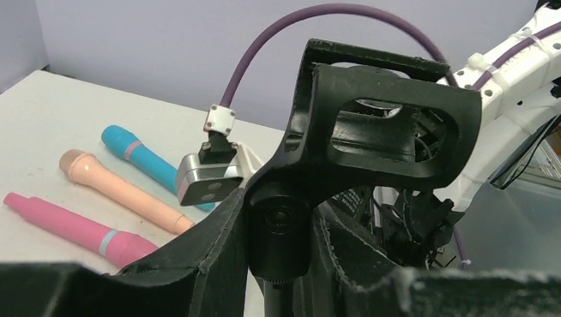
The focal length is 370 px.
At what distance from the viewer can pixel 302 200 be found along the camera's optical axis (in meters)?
0.11

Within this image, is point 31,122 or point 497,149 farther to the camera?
point 31,122

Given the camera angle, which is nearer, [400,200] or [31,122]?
[400,200]

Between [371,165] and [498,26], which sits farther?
[498,26]

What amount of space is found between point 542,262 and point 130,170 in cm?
75.5

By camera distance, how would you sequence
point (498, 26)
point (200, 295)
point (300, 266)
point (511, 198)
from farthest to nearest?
point (511, 198) → point (498, 26) → point (300, 266) → point (200, 295)

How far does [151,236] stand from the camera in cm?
54.9

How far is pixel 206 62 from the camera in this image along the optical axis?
77.9 centimetres

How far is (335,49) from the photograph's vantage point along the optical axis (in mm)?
99

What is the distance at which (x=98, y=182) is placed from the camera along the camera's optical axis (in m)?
0.57

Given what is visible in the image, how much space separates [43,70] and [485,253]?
0.98 m

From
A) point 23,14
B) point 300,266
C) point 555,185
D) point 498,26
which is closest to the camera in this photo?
point 300,266

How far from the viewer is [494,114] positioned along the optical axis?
0.37m

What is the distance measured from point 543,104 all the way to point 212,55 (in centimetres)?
58.5

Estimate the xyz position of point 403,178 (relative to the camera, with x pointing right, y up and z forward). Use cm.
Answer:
(3.2, -0.5, 9.6)

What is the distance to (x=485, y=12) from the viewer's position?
2.126 feet

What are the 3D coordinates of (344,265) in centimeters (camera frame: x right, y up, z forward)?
(1.3, -2.2, 7.7)

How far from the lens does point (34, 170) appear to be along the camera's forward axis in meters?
0.60

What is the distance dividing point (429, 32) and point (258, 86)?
1.160 feet

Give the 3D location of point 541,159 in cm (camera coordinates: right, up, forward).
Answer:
(68.1, -0.3, 93.6)

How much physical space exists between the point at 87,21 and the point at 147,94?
0.607ft

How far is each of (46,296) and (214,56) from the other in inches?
30.55

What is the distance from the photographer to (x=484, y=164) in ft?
1.54
